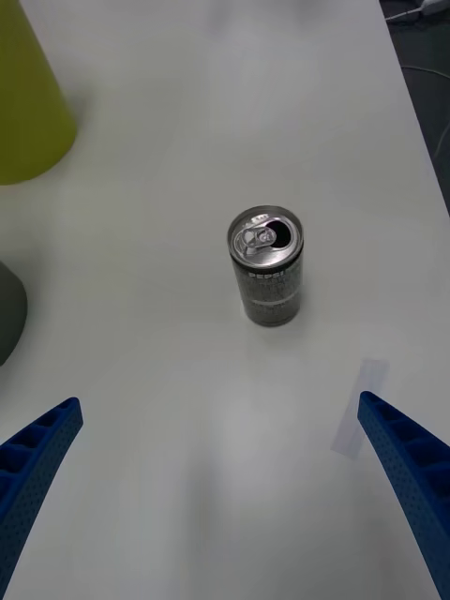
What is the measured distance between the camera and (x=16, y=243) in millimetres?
431

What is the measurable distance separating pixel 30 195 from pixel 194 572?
0.45 meters

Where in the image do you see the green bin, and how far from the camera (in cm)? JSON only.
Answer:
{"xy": [28, 103], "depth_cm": 41.7}

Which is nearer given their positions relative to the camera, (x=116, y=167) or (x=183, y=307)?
(x=183, y=307)

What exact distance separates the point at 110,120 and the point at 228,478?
47.3 centimetres

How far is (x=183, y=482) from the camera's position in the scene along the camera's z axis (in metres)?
0.29

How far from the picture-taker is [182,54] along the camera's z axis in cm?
54.5

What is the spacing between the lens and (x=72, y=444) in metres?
0.32

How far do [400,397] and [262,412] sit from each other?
10.9cm

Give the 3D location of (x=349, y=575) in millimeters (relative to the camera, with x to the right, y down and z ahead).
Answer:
(84, 182, 243)

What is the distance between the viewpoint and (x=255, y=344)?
12.88 inches

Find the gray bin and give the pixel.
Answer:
(9, 314)

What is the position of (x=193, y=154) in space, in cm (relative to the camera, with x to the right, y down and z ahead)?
(-3.7, -18.0, 44.8)

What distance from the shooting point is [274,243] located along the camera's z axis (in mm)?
249

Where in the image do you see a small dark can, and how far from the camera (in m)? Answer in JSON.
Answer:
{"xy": [266, 269], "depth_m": 0.244}

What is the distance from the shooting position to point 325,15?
531 millimetres

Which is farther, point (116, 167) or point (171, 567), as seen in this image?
point (116, 167)

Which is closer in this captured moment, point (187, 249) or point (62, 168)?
point (187, 249)

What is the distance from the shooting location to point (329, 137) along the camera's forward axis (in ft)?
1.39

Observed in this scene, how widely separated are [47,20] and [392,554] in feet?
2.97
